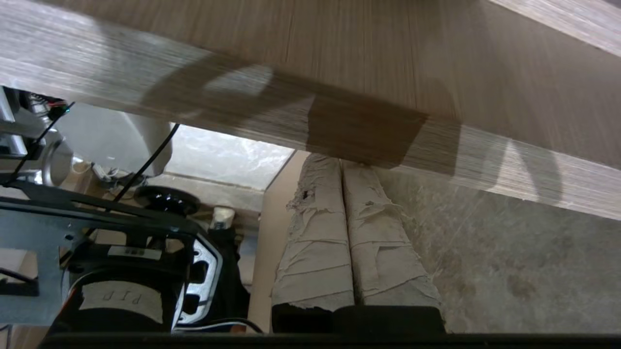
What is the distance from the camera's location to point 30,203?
10.59 inches

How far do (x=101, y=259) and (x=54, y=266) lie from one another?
5.7 cm

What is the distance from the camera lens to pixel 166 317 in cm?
27.6

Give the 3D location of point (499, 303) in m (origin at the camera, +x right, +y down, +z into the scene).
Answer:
(0.257, 0.180, 0.417)

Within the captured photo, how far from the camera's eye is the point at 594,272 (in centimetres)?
32.2

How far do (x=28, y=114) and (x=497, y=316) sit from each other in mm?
958

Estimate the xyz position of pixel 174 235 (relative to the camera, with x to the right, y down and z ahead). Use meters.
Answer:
(-0.135, 0.063, 0.305)

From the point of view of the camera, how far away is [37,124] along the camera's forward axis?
0.69 meters

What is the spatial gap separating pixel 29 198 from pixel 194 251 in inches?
5.92

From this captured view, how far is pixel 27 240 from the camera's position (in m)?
0.28

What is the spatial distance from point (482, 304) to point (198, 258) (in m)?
0.40

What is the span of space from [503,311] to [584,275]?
4.52 inches

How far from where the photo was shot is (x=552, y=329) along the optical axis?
346mm

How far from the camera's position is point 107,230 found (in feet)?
0.97

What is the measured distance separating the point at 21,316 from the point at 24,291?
0.03m

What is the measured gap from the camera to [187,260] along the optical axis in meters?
0.31

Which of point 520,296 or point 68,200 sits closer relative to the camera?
point 68,200

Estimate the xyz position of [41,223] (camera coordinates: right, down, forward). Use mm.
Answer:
(-240, 46, 273)

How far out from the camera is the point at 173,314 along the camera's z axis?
28.5 centimetres
